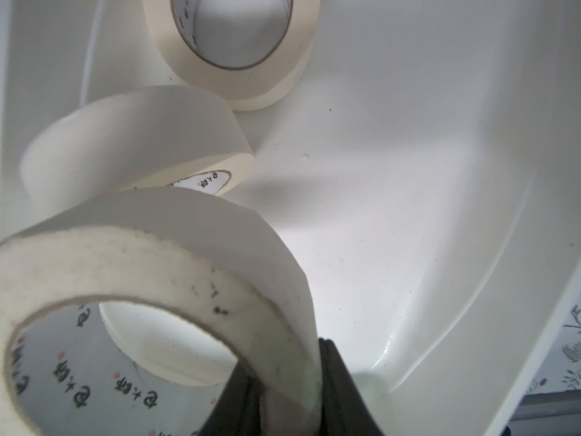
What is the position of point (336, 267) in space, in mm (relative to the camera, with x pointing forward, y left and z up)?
(236, -45, -44)

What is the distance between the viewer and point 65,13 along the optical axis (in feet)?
0.49

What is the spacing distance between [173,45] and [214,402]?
8.30 inches

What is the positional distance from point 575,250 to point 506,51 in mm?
164

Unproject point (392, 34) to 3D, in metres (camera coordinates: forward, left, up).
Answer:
(0.201, -0.086, 0.144)

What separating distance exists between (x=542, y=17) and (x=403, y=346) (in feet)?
0.97

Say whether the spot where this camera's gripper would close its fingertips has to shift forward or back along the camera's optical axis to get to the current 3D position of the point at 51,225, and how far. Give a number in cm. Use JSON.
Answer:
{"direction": "back", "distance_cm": 3.1}

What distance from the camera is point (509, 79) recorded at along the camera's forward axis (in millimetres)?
207

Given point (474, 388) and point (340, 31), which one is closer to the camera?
point (474, 388)

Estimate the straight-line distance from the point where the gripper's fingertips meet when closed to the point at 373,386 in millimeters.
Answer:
205

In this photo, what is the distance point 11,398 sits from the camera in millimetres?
84

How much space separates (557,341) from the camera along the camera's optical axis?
25.5 centimetres

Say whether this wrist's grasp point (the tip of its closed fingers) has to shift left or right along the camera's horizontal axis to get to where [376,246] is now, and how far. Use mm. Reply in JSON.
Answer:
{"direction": "right", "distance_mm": 80}

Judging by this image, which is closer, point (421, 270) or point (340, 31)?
point (340, 31)

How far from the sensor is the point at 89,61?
0.17 meters

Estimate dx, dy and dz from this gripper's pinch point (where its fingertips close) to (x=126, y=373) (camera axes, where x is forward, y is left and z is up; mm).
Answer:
(31, 86, -24)

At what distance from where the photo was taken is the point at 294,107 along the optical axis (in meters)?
0.21

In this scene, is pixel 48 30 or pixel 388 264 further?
pixel 388 264

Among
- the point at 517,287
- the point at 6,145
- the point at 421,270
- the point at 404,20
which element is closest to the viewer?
the point at 6,145

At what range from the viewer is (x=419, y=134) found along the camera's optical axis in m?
0.21

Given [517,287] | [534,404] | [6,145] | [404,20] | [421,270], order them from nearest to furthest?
1. [6,145]
2. [517,287]
3. [404,20]
4. [421,270]
5. [534,404]

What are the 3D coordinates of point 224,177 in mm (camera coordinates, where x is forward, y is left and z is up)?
(173, 46, 27)

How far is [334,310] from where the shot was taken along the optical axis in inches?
9.60

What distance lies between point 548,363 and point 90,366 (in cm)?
40.5

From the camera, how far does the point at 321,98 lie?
210mm

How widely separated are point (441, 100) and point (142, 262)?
249 millimetres

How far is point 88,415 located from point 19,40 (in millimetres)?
181
